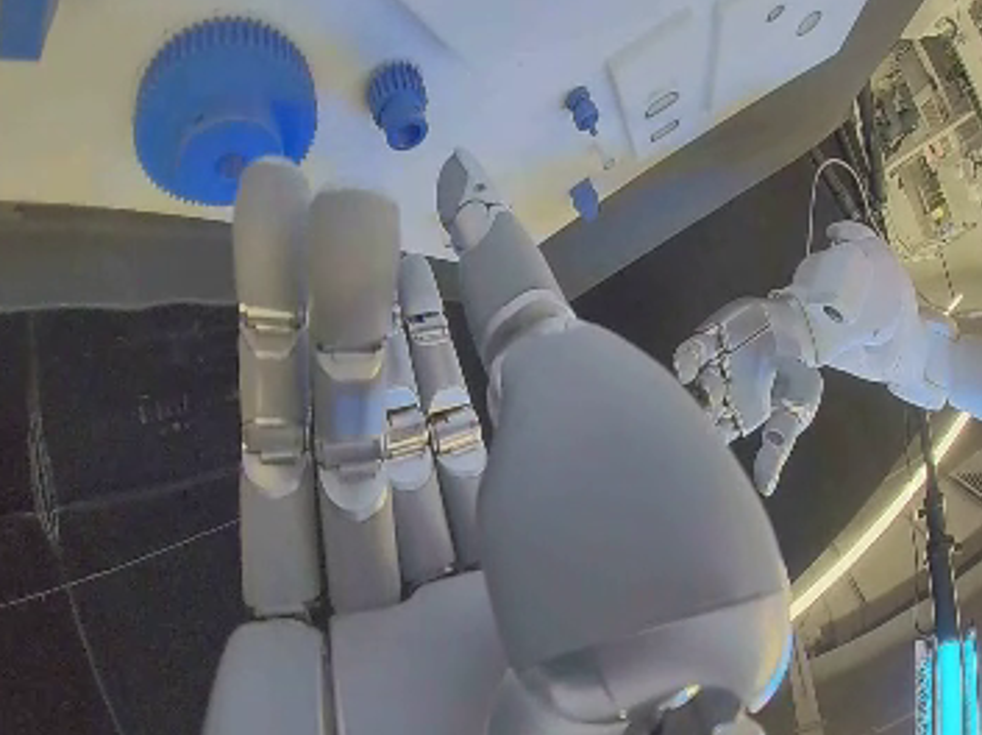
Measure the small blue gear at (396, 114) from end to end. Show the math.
True span: about 2.6 cm
Endpoints: (396, 62), (396, 148)
Span in the image = 148 - 62 = 86 px
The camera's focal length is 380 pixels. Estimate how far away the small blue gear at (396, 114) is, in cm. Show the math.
Depth = focal length * true span / span in the image = 380 * 2.6 / 86 = 11.5 cm
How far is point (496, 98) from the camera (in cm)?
16.2
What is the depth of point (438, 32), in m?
0.104
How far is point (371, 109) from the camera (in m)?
0.121
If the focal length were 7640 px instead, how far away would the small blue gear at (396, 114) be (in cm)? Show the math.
Depth = focal length * true span / span in the image = 7640 * 2.6 / 86 = 231.0 cm
